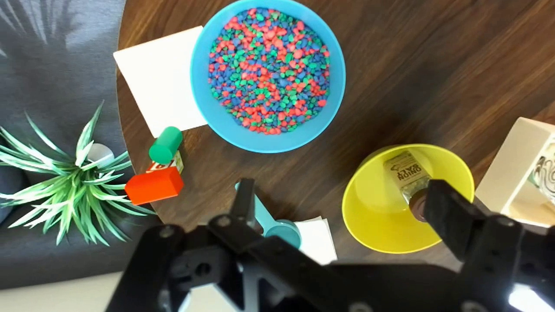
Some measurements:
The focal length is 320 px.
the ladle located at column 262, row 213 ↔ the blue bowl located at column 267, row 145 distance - 13 centimeters
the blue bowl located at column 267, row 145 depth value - 40 centimeters
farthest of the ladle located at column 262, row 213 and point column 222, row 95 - the ladle located at column 262, row 213
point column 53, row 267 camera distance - 118 centimeters
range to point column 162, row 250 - 10 centimeters
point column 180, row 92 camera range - 43 centimeters
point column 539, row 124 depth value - 42 centimeters
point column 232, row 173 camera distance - 48 centimeters
